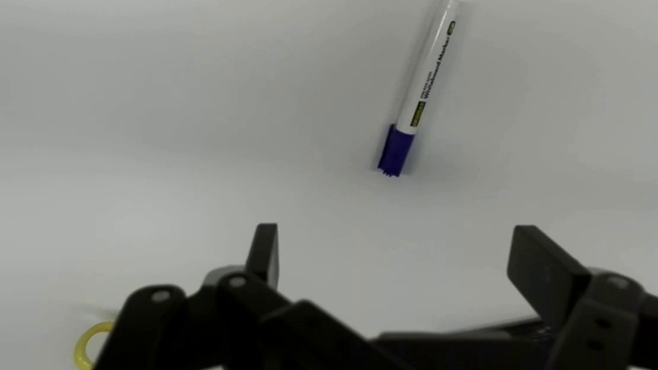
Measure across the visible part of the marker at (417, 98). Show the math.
Physical size ≈ 13.1 cm
Edges: (387, 175), (456, 0)
Size in pixels = √((456 − 387)² + (175 − 0)²) = 188 px
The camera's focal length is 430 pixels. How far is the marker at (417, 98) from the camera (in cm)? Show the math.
Depth = focal length × physical size / size in pixels = 430 × 13.1 / 188 = 30.0 cm
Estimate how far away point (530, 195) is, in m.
0.345
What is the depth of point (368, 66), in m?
0.321
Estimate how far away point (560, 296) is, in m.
0.129
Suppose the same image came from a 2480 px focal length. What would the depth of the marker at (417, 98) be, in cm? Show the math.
Depth = focal length × physical size / size in pixels = 2480 × 13.1 / 188 = 172.8 cm
